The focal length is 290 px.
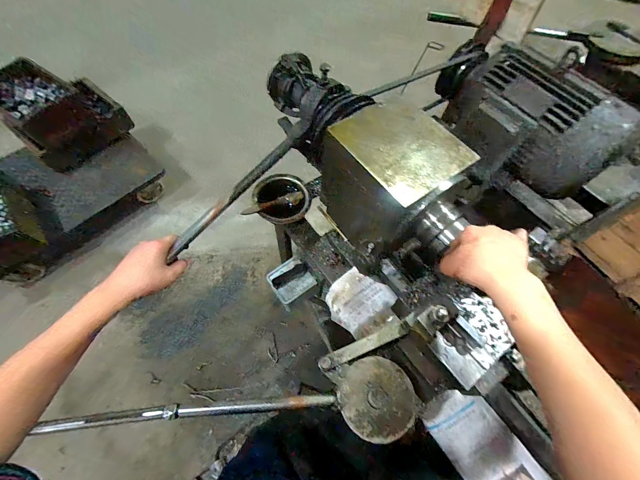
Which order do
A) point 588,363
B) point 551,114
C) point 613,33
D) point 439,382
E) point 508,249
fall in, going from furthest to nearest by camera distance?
point 613,33
point 551,114
point 439,382
point 508,249
point 588,363

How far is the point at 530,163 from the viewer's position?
55.9 cm

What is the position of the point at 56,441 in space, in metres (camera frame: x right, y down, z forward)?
(-0.864, 0.658, 0.938)

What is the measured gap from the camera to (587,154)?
0.503 m

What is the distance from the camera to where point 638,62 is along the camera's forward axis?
0.900m

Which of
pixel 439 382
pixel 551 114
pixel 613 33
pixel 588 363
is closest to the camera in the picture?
pixel 588 363

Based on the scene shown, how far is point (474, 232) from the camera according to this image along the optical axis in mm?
359

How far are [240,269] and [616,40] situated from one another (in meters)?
1.664

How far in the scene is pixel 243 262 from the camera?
1.493 meters

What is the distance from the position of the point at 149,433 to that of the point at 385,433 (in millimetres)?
1080

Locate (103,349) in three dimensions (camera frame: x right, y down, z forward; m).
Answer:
(-0.782, 0.396, 1.036)

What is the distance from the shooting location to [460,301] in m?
0.418

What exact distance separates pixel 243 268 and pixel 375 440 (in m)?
1.219

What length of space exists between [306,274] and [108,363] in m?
0.907

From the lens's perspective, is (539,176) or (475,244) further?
(539,176)

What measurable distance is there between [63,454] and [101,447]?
0.113 meters

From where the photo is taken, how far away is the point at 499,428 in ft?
1.609

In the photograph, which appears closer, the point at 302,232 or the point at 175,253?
the point at 175,253

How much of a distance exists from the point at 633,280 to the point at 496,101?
14.56 inches

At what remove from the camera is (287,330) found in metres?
1.290

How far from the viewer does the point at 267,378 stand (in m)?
1.226

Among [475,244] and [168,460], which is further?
[168,460]

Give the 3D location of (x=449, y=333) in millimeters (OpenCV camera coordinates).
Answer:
(179, 130, 397)
